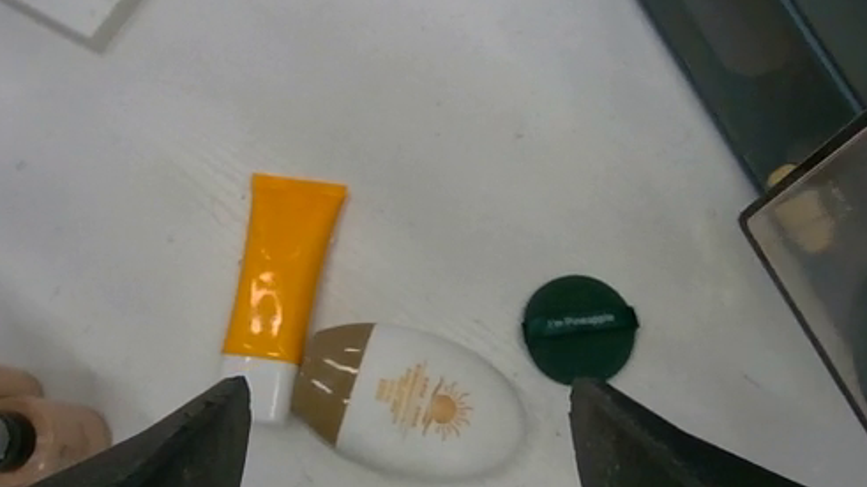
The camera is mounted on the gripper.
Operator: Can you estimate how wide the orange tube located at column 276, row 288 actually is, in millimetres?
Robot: 34 mm
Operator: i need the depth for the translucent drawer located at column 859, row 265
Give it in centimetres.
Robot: 27.7 cm
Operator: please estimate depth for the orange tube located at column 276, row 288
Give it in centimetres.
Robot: 30.7 cm
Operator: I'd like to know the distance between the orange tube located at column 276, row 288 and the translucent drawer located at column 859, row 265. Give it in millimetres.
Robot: 243 mm
